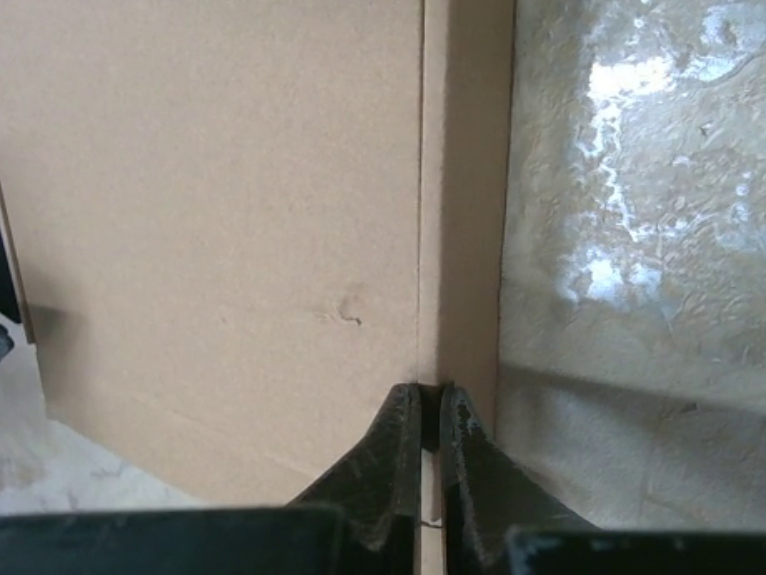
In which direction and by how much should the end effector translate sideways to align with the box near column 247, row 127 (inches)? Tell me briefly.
Something like 1.8 inches left.
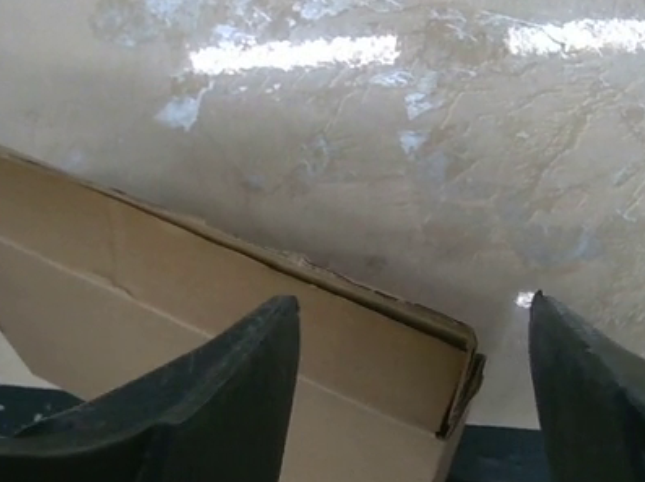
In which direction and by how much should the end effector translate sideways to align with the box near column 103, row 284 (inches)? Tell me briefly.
Something like 3.8 inches left.
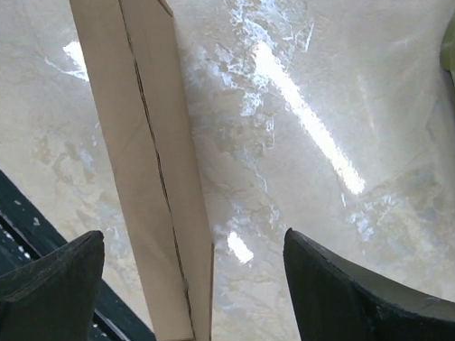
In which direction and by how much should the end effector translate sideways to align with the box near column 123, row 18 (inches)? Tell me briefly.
Something like 1.2 inches left.
